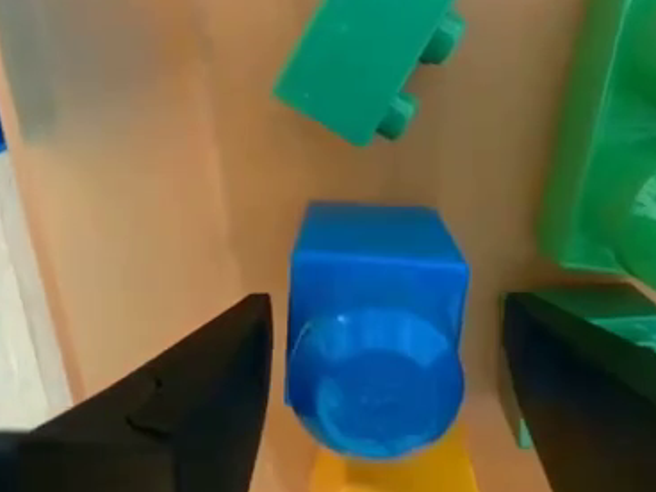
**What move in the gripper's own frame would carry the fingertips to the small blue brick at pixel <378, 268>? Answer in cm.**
It's 0.3 cm to the left, 1.6 cm up and 1.4 cm back.

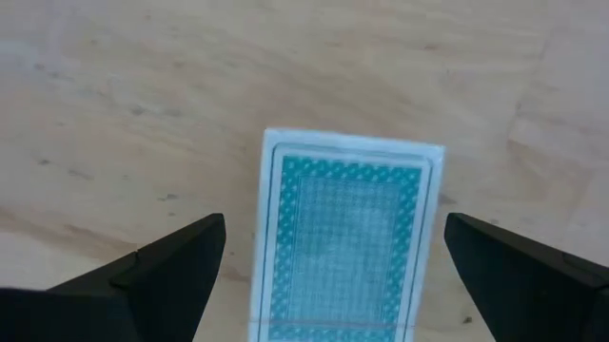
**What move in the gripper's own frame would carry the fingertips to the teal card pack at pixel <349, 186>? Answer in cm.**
It's 0.6 cm to the right, 0.9 cm up and 1.3 cm forward.

